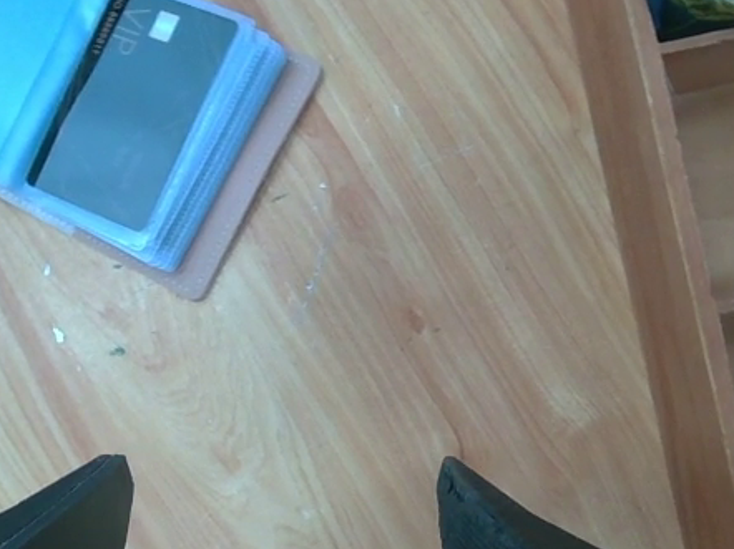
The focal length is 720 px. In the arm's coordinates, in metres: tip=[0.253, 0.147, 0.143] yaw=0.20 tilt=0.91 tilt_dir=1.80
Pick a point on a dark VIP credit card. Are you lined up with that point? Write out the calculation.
Dark VIP credit card: at (156, 52)
Going straight down, the gripper lands at: (303, 445)
Gap right in the image ≈ -0.053 m
Gap up in the image ≈ 0.145 m
Image right, in the arm's axes = (cos(yaw), sin(yaw)) = (cos(0.20), sin(0.20)) = (0.980, 0.199)
Image up, in the arm's axes = (-sin(yaw), cos(yaw)) = (-0.199, 0.980)
Move = gap right × image right + gap up × image up = -0.053 × (0.980, 0.199) + 0.145 × (-0.199, 0.980) = (-0.081, 0.132) m
New position = tip + move = (0.253, 0.147) + (-0.081, 0.132) = (0.172, 0.279) m
Distance to move = √((-0.081)² + 0.132²) = 0.155 m
Lined up (within 0.02 m)? 0.155 ≥ 0.02, so no
